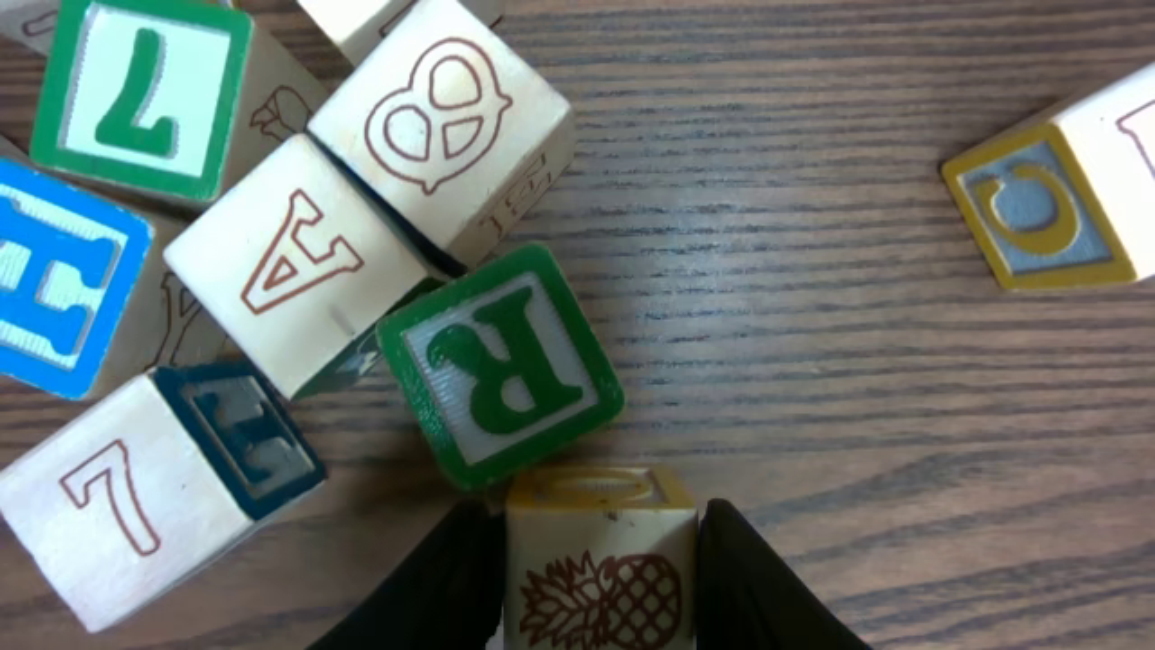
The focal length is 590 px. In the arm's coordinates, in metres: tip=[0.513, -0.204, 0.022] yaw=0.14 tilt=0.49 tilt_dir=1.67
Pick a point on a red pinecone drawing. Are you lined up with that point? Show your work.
Red pinecone drawing: pixel (607, 603)
Where the gripper would land: (573, 533)
Gap right in the picture ~ 0.004 m
Gap up in the picture ~ -0.005 m
Picture right, in the arm's axes = (cos(yaw), sin(yaw)) = (cos(0.14), sin(0.14)) = (0.990, 0.140)
Picture up, in the arm's axes = (-sin(yaw), cos(yaw)) = (-0.140, 0.990)
Move = gap right * picture right + gap up * picture up = 0.004 * (0.990, 0.140) + (-0.005) * (-0.140, 0.990) = (0.005, -0.004) m
Goal = tip + move = (0.513, -0.204) + (0.005, -0.004) = (0.518, -0.208) m
Length of the move = sqrt(0.005**2 + (-0.004)**2) = 0.006 m
Lined up (within 0.02 m)? 0.006 < 0.02, so yes
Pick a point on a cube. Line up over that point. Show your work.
Cube: pixel (170, 470)
Where the gripper would land: (573, 533)
Gap right in the picture ~ -0.062 m
Gap up in the picture ~ 0.011 m
Picture right, in the arm's axes = (cos(yaw), sin(yaw)) = (cos(0.14), sin(0.14)) = (0.990, 0.140)
Picture up, in the arm's axes = (-sin(yaw), cos(yaw)) = (-0.140, 0.990)
Move = gap right * picture right + gap up * picture up = -0.062 * (0.990, 0.140) + 0.011 * (-0.140, 0.990) = (-0.063, 0.002) m
Goal = tip + move = (0.513, -0.204) + (-0.063, 0.002) = (0.450, -0.202) m
Length of the move = sqrt((-0.063)**2 + 0.002**2) = 0.063 m
Lined up to begin with (within 0.02 m)? 0.063 >= 0.02, so no
